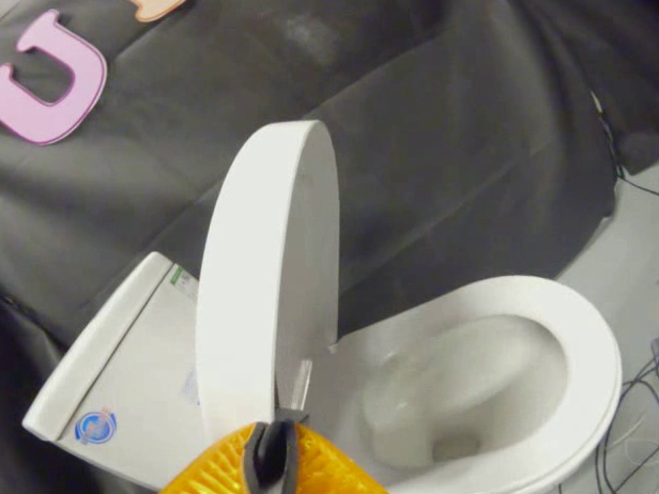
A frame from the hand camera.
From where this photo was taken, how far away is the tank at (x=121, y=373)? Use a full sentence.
As far as I can tell, the tank at (x=121, y=373) is 31.8 centimeters from the camera.
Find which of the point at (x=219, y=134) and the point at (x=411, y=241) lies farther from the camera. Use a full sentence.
Of the point at (x=219, y=134) and the point at (x=411, y=241), the more distant from the viewpoint is the point at (x=411, y=241).
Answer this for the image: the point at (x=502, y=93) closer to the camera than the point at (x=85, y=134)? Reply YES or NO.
NO.
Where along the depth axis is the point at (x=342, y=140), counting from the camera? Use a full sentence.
The distance from the camera to the point at (x=342, y=140) is 65.0 centimeters.
